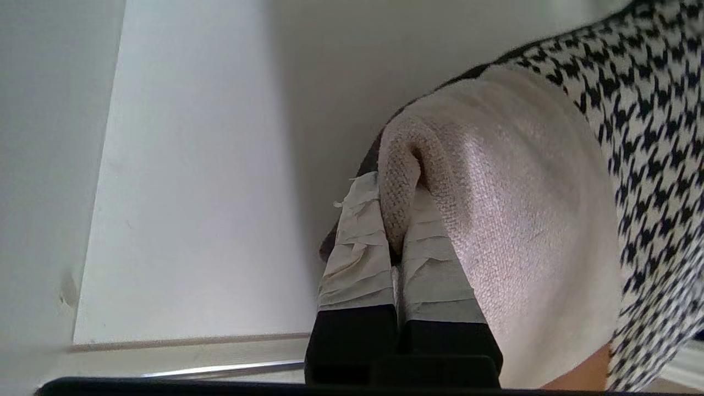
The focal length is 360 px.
How far is pixel (x=191, y=108) from me, looking through this camera in mm? Digits only.
293

Which is more close to camera, pixel (x=313, y=27) or pixel (x=176, y=211)?
pixel (x=176, y=211)

Say how far pixel (x=191, y=108) is from pixel (x=119, y=298). [mm] Digits only.
159

What's the z-distance of pixel (x=291, y=317) from the camera in mm? Digits only.
329

How far does pixel (x=336, y=184) lie from the point of view of this shot in mm? Digits only.
351

Okay, pixel (x=119, y=298) versus pixel (x=292, y=330): which one's closer to the camera?
pixel (x=119, y=298)

Could you tell me how far apart pixel (x=313, y=27) and pixel (x=291, y=317) really are in mm? Digits only.
279

Kindly provide the distance between pixel (x=336, y=184) and pixel (x=176, y=211). [mm] Digits only.
143

